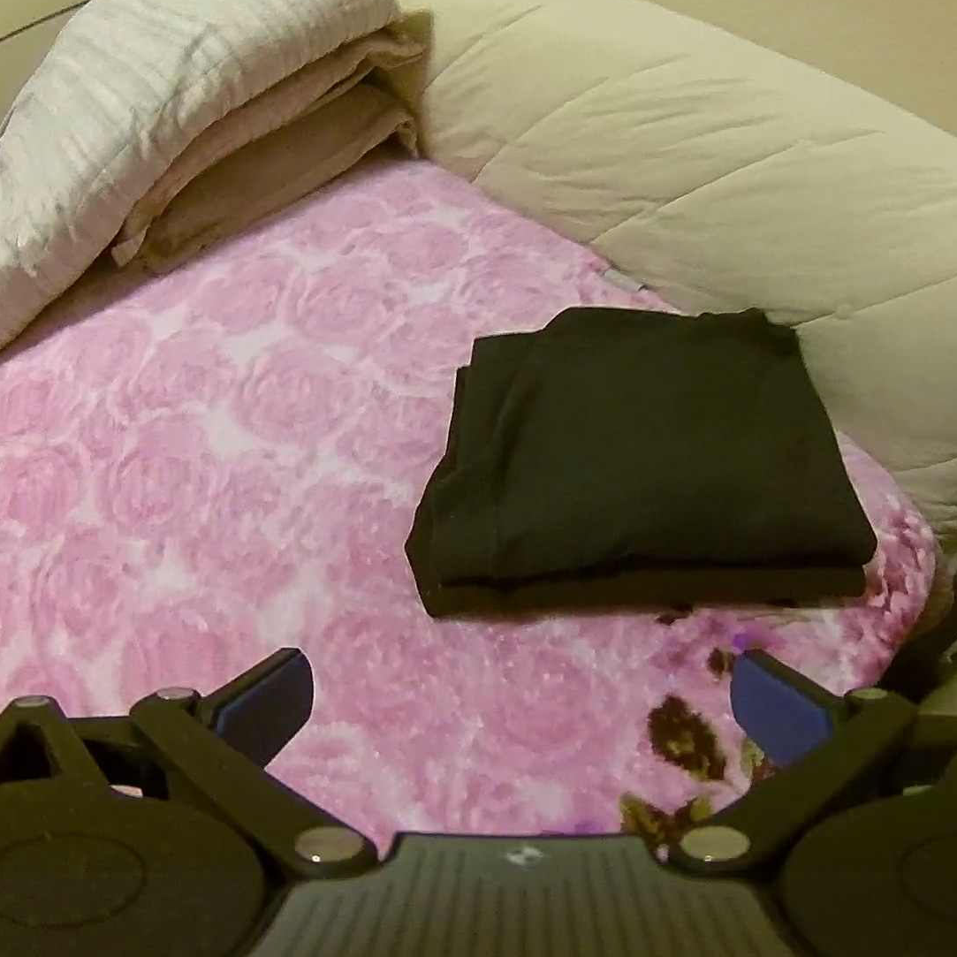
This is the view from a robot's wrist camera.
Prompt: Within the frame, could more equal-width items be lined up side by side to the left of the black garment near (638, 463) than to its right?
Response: yes

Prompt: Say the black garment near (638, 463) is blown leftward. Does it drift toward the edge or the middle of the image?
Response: the middle

